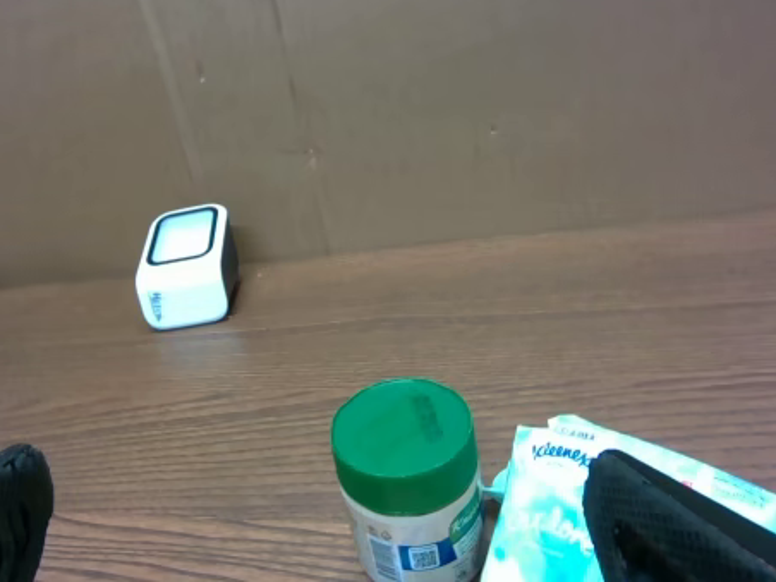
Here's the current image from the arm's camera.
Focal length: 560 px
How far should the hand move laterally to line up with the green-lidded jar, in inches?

Probably 1.3 inches to the right.

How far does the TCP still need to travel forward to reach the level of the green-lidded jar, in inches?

Around 3.8 inches forward.

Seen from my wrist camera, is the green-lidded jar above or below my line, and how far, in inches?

It's 3.8 inches down.

